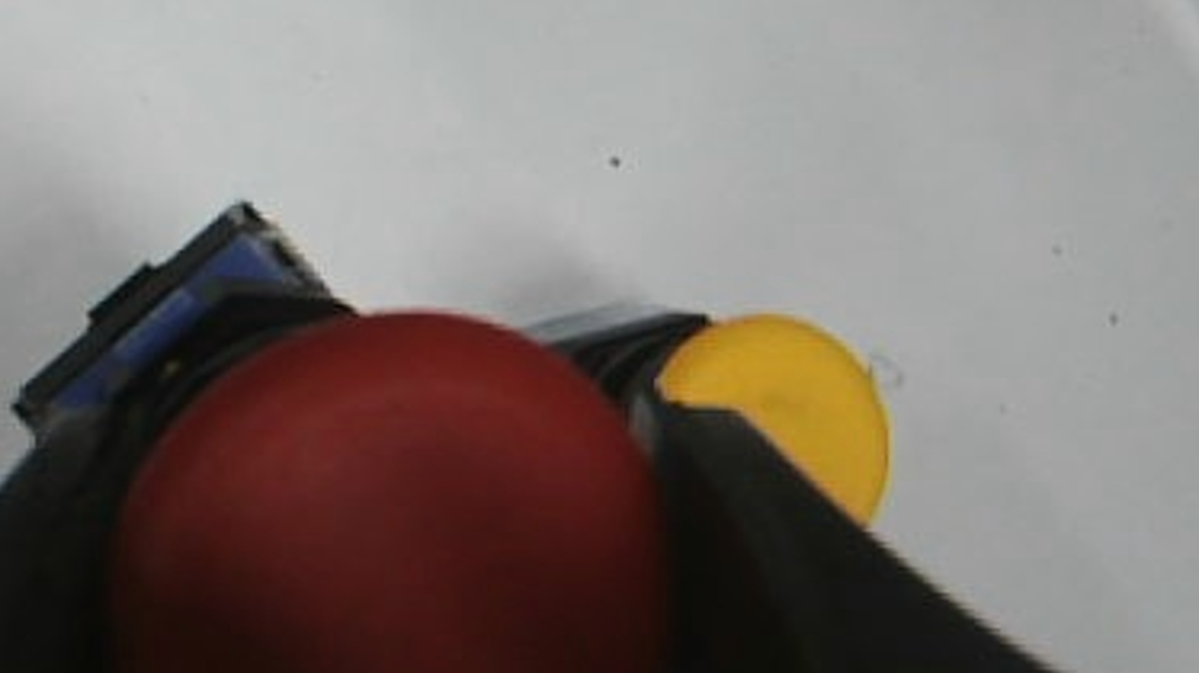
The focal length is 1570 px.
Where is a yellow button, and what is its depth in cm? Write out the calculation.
Position in the image: (774, 370)
Endpoints: (696, 333), (886, 454)
Size in pixels = sqrt((886 - 696)**2 + (454 - 333)**2) = 225 px
True size ~ 3.4 cm
Depth = focal length * true size / size in pixels = 1570 * 3.4 / 225 = 23.7 cm
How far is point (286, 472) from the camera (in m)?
0.101
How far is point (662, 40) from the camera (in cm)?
30.1
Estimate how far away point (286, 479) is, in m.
0.101
